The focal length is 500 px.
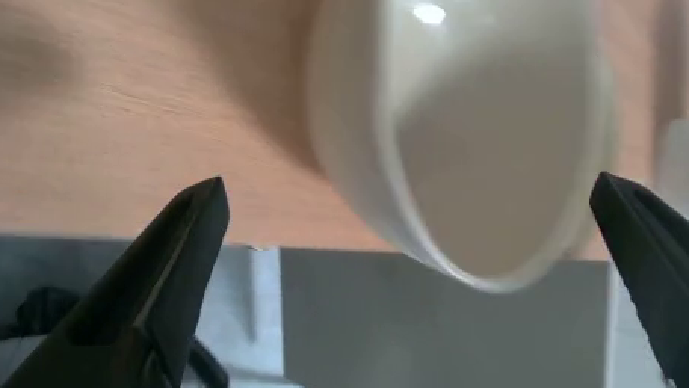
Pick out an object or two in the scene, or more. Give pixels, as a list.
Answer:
- deeper white bowl (482, 103)

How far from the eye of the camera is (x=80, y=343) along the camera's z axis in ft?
0.276

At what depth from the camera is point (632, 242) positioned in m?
0.108

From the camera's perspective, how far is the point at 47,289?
646 millimetres

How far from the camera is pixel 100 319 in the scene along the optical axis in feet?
0.287

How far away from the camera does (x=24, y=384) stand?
7.5cm
